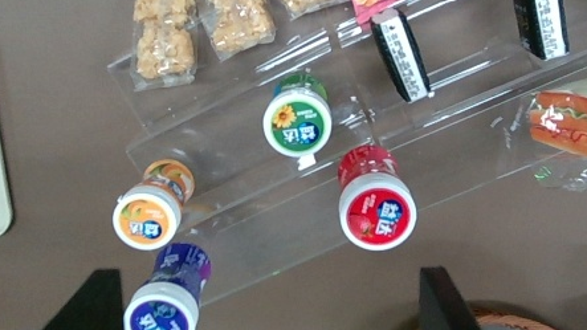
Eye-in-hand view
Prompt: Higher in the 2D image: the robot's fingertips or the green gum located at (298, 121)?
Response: The green gum located at (298, 121)

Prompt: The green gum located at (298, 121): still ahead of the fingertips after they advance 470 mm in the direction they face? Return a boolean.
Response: False

